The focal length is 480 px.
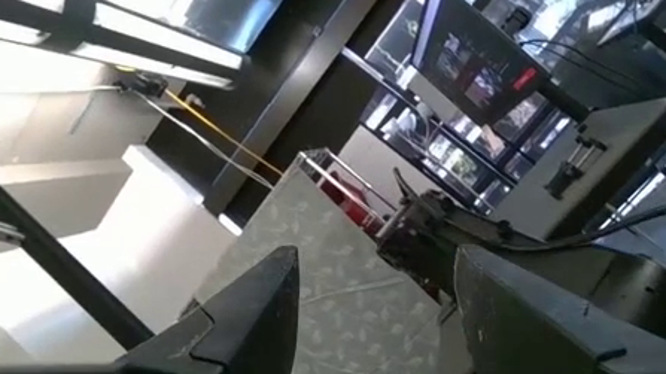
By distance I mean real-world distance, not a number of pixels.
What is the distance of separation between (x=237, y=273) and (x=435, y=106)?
1.758 m

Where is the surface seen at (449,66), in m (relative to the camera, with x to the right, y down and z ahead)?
(0.309, -0.321, 1.272)

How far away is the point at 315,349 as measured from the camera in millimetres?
2387

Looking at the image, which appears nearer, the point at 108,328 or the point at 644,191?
the point at 108,328

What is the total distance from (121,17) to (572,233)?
1550mm

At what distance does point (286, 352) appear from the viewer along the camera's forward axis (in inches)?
3.50

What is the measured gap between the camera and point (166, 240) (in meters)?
3.668

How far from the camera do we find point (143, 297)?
369.7 centimetres

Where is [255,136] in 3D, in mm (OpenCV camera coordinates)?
(-578, -379, 3610)

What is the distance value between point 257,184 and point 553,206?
282.8 cm

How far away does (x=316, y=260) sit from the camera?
92.35 inches

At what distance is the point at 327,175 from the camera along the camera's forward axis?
2412 millimetres

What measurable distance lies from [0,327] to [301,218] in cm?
197.2

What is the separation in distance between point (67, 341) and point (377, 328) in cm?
201.7

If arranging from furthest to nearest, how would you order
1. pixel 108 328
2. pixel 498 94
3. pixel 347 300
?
pixel 347 300 → pixel 498 94 → pixel 108 328

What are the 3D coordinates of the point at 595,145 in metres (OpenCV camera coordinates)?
(0.571, -0.091, 1.036)

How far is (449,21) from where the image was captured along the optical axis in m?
1.086

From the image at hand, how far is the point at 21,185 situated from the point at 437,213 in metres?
3.279

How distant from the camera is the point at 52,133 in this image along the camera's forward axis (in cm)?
306.2

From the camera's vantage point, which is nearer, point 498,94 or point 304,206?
point 498,94

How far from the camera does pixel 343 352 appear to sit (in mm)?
2351

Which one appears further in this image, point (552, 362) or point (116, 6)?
point (116, 6)

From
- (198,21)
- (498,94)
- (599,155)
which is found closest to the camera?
(599,155)
